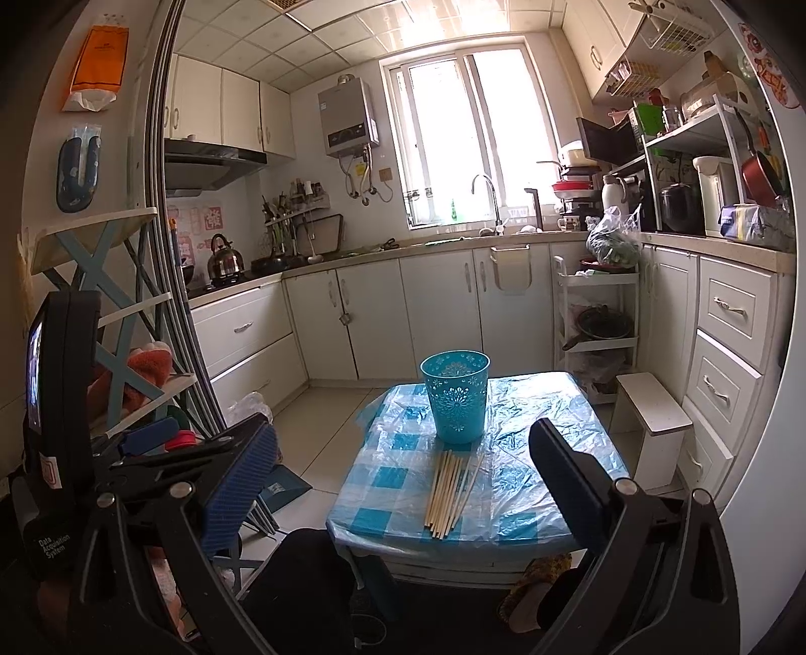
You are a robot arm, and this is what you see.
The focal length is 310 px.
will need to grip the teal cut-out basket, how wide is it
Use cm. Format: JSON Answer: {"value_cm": 11.3}
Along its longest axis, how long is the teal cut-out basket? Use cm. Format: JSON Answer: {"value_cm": 20.1}
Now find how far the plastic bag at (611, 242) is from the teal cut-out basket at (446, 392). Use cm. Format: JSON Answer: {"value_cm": 98.5}
